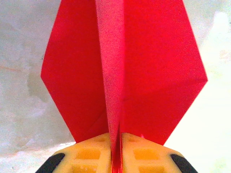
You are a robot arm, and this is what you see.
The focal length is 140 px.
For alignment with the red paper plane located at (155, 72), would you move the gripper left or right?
Right, I think.
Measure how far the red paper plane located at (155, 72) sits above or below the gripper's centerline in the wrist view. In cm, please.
Approximately 3.5 centimeters up.
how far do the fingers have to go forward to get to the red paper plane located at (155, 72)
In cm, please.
That'd be 1.8 centimeters.
